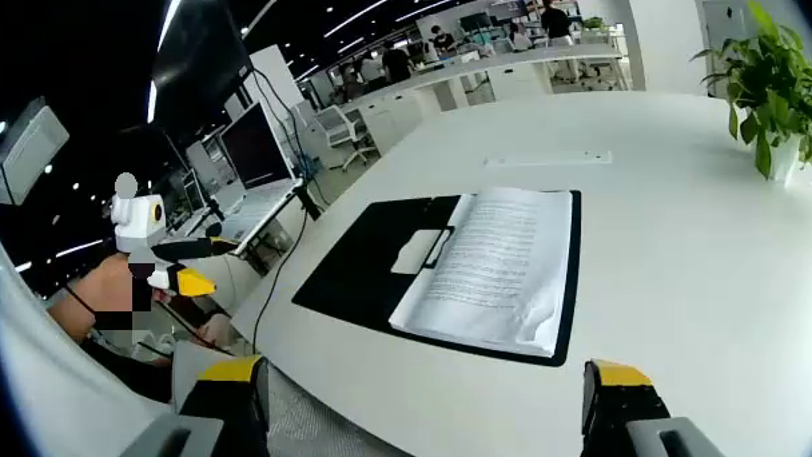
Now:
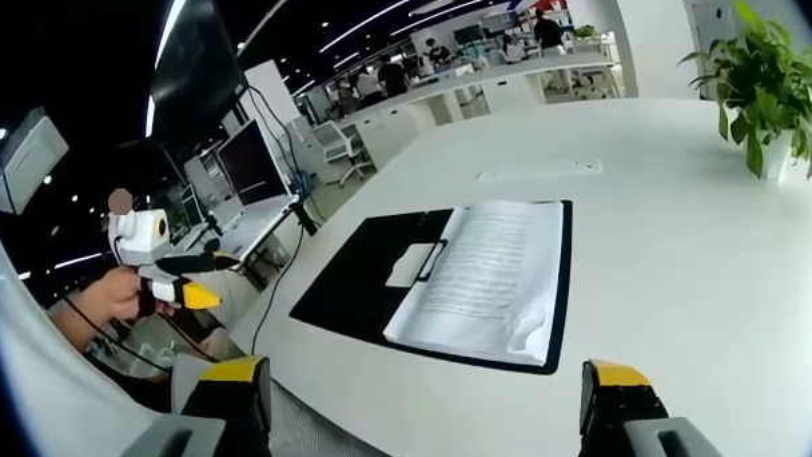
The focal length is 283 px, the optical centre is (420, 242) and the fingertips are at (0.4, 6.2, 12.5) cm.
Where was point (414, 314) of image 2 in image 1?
[420, 302]
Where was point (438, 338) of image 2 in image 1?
[445, 327]
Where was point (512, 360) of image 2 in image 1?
[520, 350]
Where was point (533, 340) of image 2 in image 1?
[542, 330]
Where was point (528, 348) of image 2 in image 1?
[537, 338]
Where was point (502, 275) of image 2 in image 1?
[511, 264]
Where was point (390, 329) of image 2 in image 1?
[396, 316]
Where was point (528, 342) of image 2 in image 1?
[537, 333]
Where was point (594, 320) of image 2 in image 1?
[602, 312]
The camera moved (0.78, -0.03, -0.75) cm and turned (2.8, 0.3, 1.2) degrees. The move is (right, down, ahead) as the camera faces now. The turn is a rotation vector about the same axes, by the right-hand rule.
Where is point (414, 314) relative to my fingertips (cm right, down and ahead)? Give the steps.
In image 1: (420, 302)
Lens distortion: small
Without the rotation = (420, 302) rotated by (-2.8, -0.3, -1.2) degrees = (420, 317)
Parallax in x = 420 - 414 = 6 px, too small to triangulate
Depth by eye ~ 38.2 cm
Right of the camera ~ -0.8 cm
Down from the camera ~ 10.0 cm
Offset = (right, down, depth) - fingertips = (-0.8, 10.0, 38.2) - (0.4, 6.2, 12.5) = (-1.2, 3.8, 25.7) cm
Between the fingers? no
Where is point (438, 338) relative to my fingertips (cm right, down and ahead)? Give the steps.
In image 1: (445, 327)
Lens distortion: small
Without the rotation = (445, 327) rotated by (-2.8, -0.3, -1.2) degrees = (446, 342)
Parallax in x = 446 - 438 = 8 px, too small to triangulate
Depth by eye ~ 33.2 cm
Right of the camera ~ 2.3 cm
Down from the camera ~ 11.8 cm
Offset = (right, down, depth) - fingertips = (2.3, 11.8, 33.2) - (0.4, 6.2, 12.5) = (1.9, 5.6, 20.7) cm
Between the fingers? no
